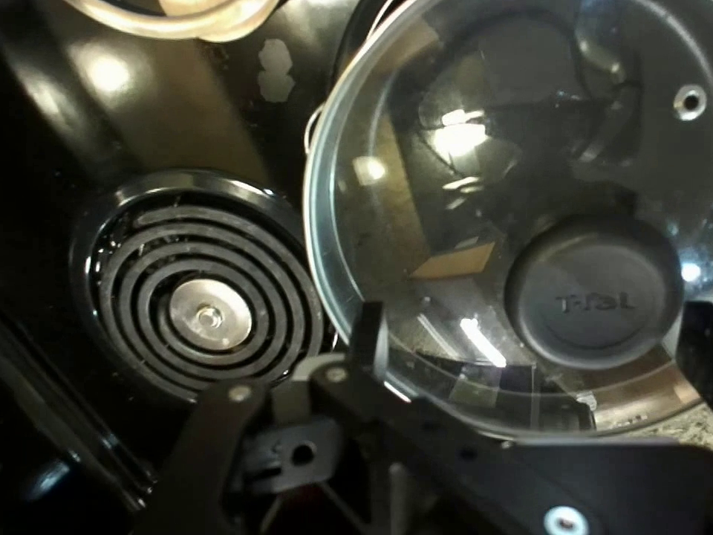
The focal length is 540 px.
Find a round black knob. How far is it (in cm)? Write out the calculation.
Pixel: (595, 293)
Endpoints: (506, 293), (681, 295)
Apparent span = √((681 − 506)² + (295 − 293)²) = 175 px
Real span ≈ 5.1 cm
Distance from the camera = focal length × real span / apparent span = 540 × 5.1 / 175 = 15.7 cm
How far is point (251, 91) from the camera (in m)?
0.299
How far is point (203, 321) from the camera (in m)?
0.353
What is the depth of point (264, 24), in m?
0.284
